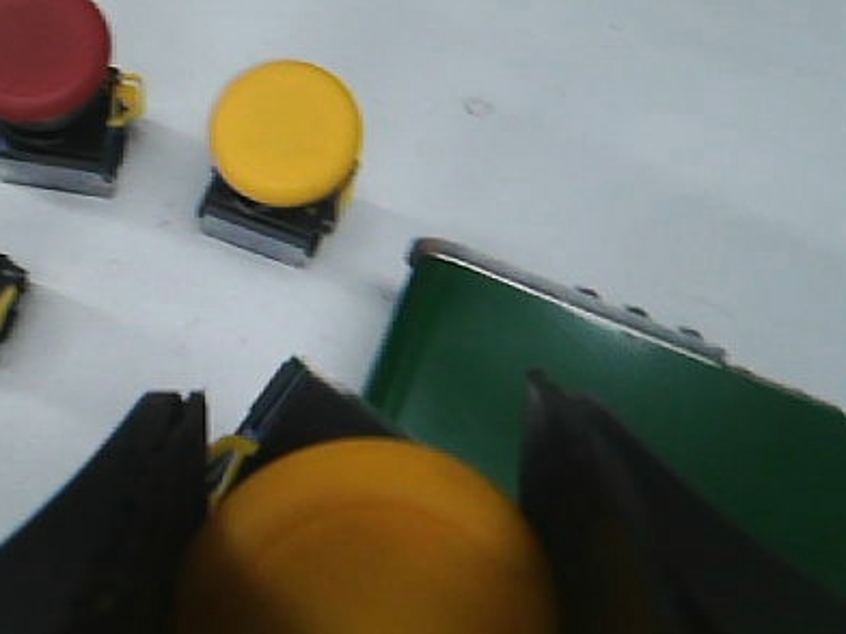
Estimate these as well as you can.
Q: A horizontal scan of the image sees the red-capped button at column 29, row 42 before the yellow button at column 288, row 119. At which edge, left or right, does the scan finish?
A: right
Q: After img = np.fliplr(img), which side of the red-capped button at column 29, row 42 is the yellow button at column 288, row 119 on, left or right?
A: left
